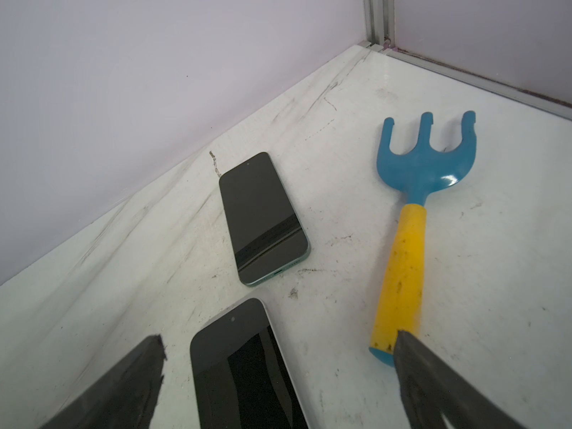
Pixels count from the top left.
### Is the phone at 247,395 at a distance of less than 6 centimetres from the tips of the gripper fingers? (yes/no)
no

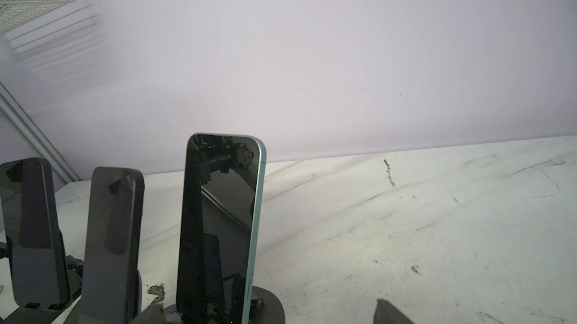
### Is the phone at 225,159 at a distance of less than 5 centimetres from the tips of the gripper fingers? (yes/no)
no

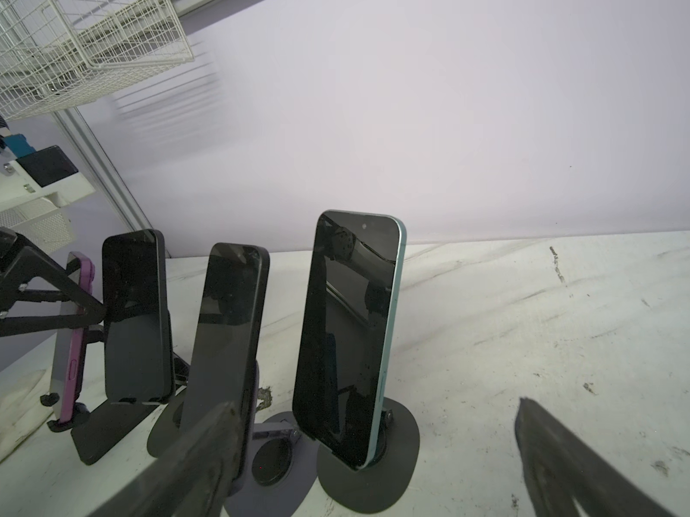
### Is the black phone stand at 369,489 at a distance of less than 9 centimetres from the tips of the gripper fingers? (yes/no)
no

